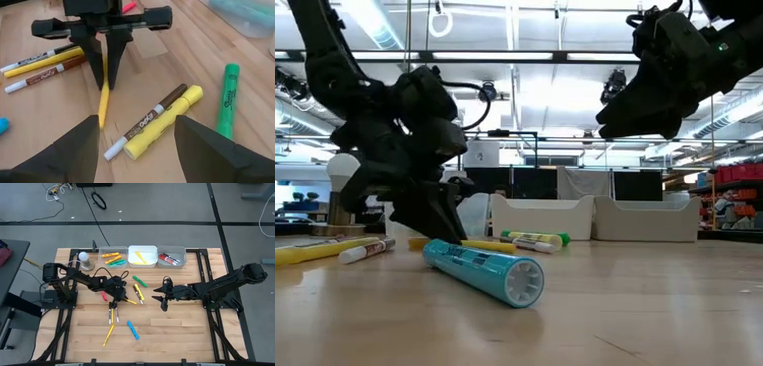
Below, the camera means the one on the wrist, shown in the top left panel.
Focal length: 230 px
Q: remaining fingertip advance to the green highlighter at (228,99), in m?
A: The gripper's remaining advance to be level with the green highlighter at (228,99) is 0.140 metres.
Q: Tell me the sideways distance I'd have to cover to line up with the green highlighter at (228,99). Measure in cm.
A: The side-to-side move that centers the gripper on the green highlighter at (228,99) is 11.4 centimetres right.
